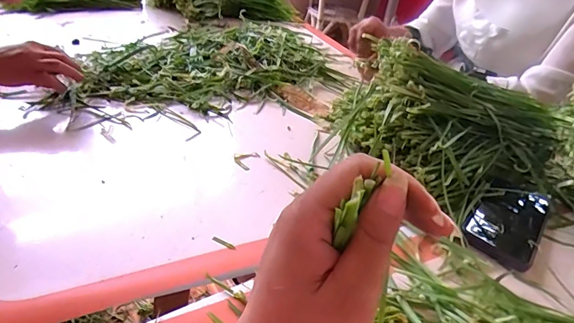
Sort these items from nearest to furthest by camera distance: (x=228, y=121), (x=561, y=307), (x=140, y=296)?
1. (x=140, y=296)
2. (x=561, y=307)
3. (x=228, y=121)

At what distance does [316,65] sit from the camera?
0.879 m

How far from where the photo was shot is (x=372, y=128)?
60.0cm

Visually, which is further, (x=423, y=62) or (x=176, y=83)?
(x=176, y=83)

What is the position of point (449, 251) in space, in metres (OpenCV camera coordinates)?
(0.181, 0.101, 0.465)

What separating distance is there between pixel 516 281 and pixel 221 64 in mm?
622

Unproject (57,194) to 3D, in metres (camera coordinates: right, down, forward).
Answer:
(-0.298, 0.042, 0.511)

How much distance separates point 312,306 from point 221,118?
21.27 inches

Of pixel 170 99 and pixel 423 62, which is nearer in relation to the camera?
pixel 423 62

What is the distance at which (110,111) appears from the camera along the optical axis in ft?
2.220

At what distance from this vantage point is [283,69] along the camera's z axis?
82.1cm

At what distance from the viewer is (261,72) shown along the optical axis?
0.815m

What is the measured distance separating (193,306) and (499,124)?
19.25 inches

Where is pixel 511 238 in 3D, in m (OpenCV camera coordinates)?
(0.337, 0.115, 0.632)

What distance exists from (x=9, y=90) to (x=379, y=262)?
2.472 ft

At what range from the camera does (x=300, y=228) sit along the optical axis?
194 millimetres

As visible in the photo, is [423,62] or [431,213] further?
[423,62]

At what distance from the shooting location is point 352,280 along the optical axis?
0.186m

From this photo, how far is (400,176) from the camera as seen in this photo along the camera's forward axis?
199mm

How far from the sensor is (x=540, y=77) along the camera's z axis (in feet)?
2.654

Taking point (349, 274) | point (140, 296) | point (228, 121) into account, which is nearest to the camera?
point (349, 274)

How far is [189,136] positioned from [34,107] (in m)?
0.270

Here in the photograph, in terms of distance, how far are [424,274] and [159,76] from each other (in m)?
0.567
